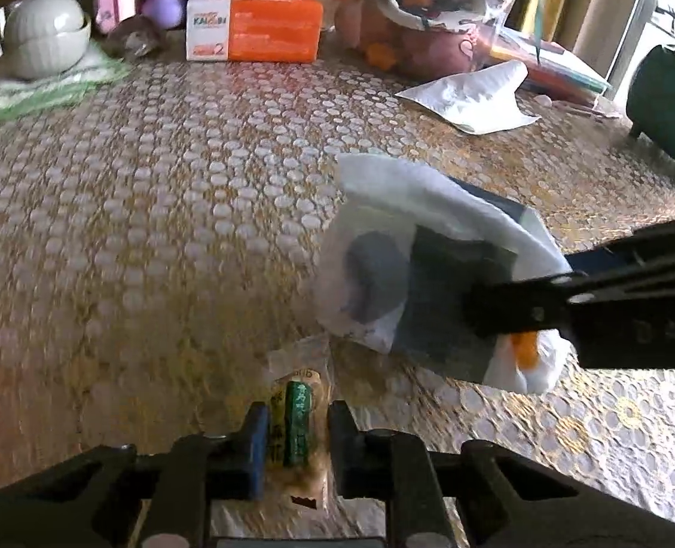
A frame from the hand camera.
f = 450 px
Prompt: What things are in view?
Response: Small packet, white bag, box, stacked bowls, patterned tablecloth

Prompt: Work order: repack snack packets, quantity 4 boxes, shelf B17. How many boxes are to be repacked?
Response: The work order lists 4 boxes.

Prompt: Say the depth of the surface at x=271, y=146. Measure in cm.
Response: 30.5 centimetres

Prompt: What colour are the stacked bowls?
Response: The stacked bowls are white.

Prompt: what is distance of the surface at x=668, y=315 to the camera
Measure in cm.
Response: 7.8 centimetres

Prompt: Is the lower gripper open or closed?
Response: Nearly closed, around a small packet

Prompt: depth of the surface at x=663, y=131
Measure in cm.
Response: 46.4 centimetres

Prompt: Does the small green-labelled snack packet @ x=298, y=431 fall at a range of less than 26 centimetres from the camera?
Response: Yep

